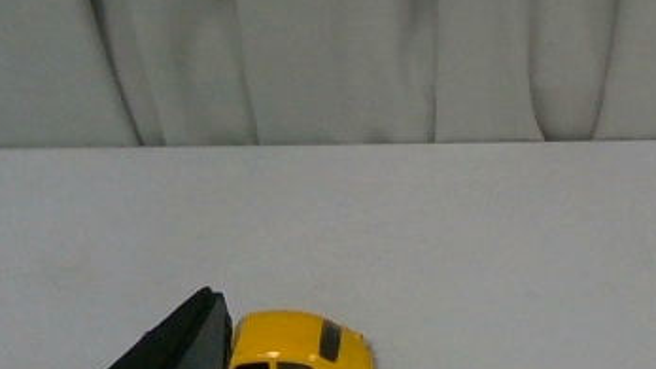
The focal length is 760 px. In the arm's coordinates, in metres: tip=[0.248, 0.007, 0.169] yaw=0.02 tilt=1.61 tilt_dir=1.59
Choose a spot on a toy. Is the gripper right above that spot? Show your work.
Toy: at (297, 360)
Where the gripper would land: below the picture
Error right in the picture ~ -0.084 m
Error up in the picture ~ 0.199 m
Picture right, in the arm's axes = (cos(yaw), sin(yaw)) = (cos(0.02), sin(0.02)) = (1.000, 0.020)
Picture up, in the arm's axes = (-sin(yaw), cos(yaw)) = (-0.020, 1.000)
Move = error right * picture right + error up * picture up = -0.084 * (1.000, 0.020) + 0.199 * (-0.020, 1.000) = (-0.088, 0.197) m
New position = tip + move = (0.248, 0.007) + (-0.088, 0.197) = (0.160, 0.204) m
Length of the move = sqrt((-0.088)**2 + 0.197**2) = 0.216 m
Lined up (within 0.02 m)? 0.216 >= 0.02, so no
